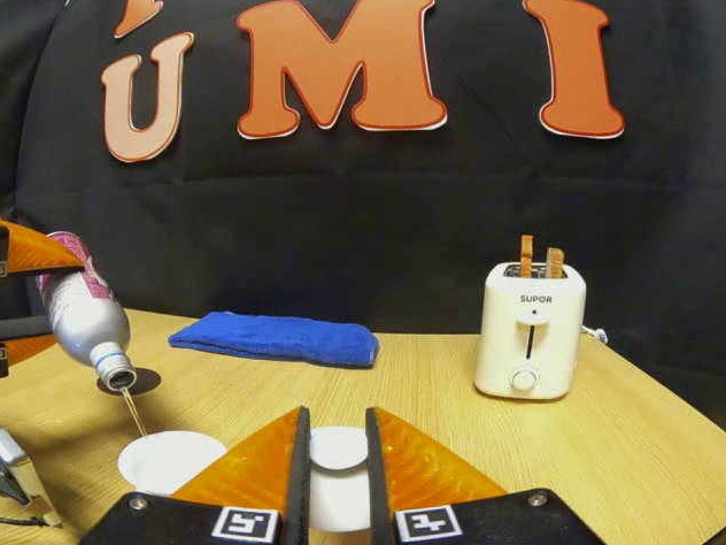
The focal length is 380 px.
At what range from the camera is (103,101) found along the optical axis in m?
0.63

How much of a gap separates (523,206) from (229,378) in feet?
1.71

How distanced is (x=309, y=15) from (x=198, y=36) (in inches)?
10.06

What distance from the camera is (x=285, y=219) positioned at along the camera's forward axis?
0.62m

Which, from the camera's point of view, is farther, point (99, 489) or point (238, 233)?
point (238, 233)

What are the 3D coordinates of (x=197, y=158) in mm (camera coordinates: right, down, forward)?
(-317, -248, 623)

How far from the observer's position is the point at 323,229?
0.62m

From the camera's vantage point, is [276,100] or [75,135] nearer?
[276,100]

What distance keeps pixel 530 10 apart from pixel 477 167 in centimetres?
32.9

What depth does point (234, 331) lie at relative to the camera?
604 mm

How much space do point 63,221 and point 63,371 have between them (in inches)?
22.69

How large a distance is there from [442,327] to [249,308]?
368 mm

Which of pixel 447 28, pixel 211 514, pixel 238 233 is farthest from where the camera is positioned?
pixel 238 233

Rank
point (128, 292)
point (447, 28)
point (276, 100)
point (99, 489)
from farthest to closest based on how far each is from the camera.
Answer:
point (128, 292), point (276, 100), point (447, 28), point (99, 489)

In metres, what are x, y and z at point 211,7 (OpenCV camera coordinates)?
(-0.307, -0.632, 0.533)

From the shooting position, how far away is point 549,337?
0.35m

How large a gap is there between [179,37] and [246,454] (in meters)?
0.85

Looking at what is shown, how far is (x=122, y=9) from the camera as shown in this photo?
577 millimetres

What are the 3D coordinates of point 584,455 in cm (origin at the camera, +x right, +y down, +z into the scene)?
(20.8, 19.5, 25.6)

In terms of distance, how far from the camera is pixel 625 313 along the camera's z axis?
1.704 feet

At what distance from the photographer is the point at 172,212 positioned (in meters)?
0.66

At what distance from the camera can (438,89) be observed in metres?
0.50

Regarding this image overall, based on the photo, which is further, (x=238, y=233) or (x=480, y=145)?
(x=238, y=233)
